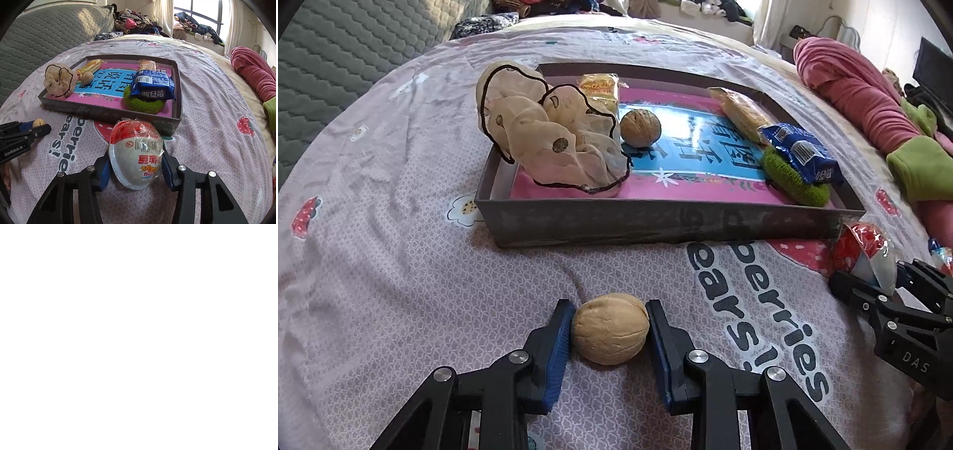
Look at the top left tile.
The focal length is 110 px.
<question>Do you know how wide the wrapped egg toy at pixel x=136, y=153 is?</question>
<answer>4.9 centimeters.</answer>
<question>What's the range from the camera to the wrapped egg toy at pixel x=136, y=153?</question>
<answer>8.2 centimeters.</answer>
